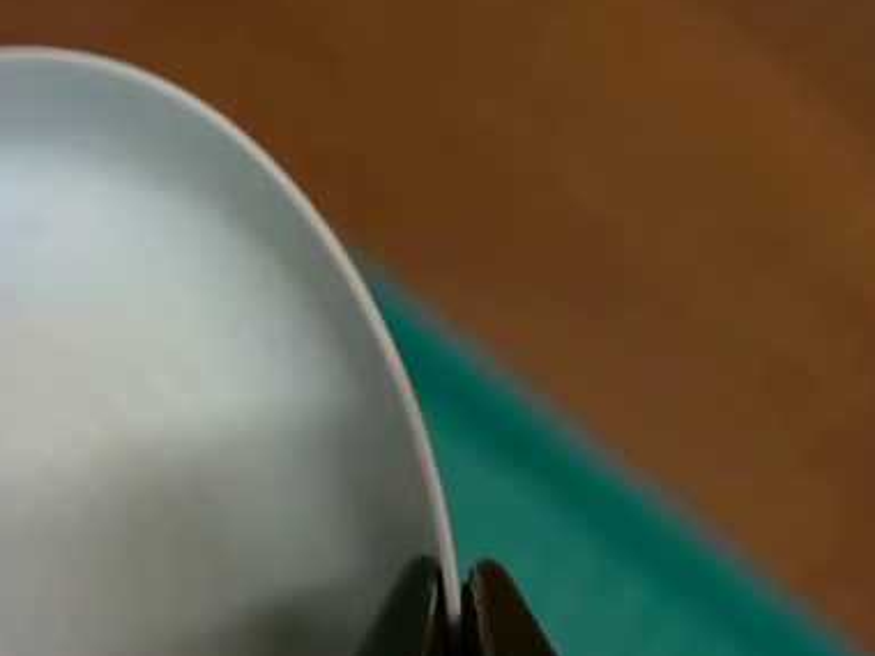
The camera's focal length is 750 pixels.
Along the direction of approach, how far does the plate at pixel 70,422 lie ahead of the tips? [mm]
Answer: About 39 millimetres.
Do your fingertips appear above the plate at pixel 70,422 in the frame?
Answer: No.
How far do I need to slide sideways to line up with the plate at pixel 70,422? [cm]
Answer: Best guess: 6.7 centimetres to the left.
